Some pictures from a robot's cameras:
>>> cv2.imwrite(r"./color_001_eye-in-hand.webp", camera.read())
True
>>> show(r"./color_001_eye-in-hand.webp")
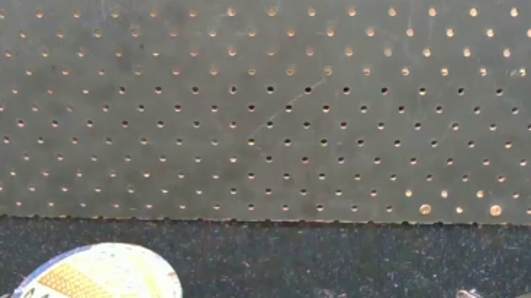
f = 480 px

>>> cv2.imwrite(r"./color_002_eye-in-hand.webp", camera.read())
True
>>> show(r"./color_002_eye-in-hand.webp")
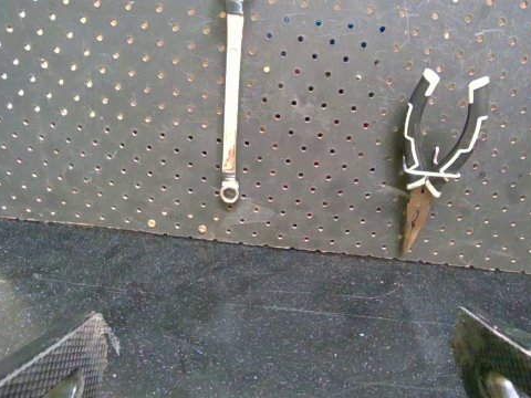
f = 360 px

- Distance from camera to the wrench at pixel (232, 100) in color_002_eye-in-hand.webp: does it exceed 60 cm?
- no
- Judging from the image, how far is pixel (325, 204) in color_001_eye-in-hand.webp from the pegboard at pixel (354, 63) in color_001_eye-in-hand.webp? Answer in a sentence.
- In the real scene, pixel (325, 204) in color_001_eye-in-hand.webp and the pegboard at pixel (354, 63) in color_001_eye-in-hand.webp are separated by 10.8 cm, point to point.
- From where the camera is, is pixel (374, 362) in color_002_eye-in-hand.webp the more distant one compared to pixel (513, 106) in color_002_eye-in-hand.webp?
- no
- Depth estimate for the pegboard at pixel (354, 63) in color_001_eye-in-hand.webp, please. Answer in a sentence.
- The camera is separated from the pegboard at pixel (354, 63) in color_001_eye-in-hand.webp by 32.0 cm.
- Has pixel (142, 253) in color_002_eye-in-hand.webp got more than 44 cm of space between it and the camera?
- no
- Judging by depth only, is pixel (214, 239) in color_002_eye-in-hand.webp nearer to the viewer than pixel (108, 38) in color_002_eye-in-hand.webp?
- no
